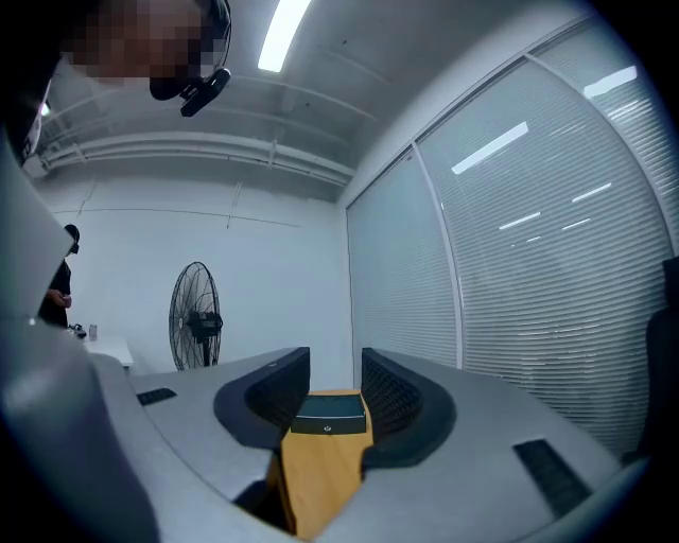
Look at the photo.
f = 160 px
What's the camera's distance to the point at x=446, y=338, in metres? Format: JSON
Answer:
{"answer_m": 0.791}
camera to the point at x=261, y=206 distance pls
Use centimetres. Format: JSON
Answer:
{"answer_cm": 186.6}
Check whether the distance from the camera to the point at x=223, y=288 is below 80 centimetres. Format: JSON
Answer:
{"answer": false}
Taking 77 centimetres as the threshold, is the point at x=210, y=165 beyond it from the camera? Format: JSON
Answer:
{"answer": true}
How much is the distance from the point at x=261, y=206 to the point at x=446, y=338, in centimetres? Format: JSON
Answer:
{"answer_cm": 229.4}
